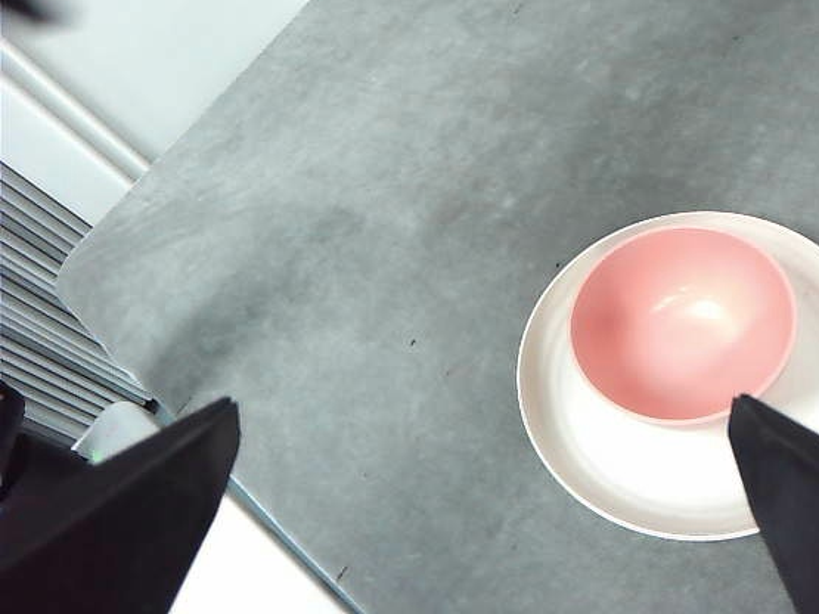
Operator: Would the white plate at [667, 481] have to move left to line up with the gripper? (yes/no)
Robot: yes
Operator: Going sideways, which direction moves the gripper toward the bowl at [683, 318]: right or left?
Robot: right
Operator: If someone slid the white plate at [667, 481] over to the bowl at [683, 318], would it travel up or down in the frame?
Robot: up
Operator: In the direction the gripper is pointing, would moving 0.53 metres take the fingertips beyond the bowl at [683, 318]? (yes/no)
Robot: yes
